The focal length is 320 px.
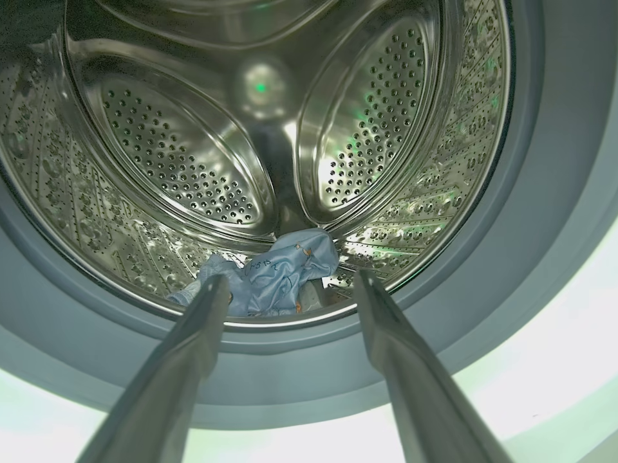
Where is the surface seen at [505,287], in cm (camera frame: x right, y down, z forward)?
(10.9, 3.1, 17.8)

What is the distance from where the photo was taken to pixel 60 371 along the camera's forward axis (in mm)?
159

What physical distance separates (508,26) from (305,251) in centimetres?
28.8

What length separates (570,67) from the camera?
130 millimetres

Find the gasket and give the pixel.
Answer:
[545,193]

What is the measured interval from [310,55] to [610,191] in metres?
0.340

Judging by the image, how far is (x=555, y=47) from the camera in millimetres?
134

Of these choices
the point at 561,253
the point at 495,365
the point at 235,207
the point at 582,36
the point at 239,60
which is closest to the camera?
the point at 582,36

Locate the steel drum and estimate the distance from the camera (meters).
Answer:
(178, 154), 0.453 meters

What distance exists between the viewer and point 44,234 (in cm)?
19.7

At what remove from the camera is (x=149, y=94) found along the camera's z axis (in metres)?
0.397

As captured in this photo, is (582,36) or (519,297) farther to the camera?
(519,297)

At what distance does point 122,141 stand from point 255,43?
233mm

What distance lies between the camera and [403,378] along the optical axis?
7.2 cm

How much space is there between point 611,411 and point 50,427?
395 mm

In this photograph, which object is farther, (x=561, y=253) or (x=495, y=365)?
(x=495, y=365)

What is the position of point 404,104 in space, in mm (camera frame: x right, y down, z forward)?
(138, -185, 456)

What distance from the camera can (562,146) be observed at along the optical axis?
0.146 meters

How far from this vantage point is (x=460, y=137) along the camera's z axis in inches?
15.96
